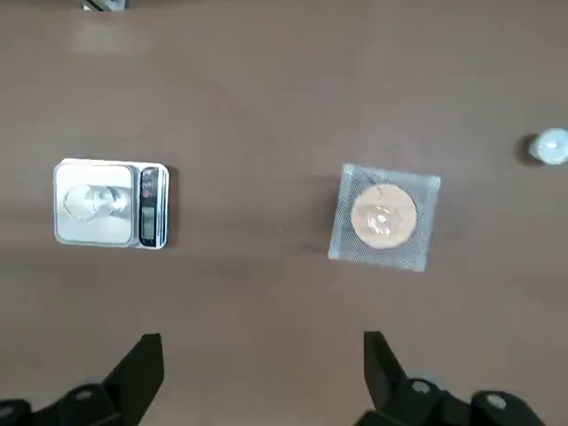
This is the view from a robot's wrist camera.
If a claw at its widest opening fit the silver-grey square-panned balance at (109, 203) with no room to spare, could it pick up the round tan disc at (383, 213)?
Yes
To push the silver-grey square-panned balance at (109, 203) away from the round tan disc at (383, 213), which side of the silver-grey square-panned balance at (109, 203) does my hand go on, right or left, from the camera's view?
Right
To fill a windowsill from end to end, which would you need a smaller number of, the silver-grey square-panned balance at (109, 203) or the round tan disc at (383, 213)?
The silver-grey square-panned balance
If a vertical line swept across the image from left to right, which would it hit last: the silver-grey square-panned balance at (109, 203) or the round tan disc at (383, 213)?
The round tan disc
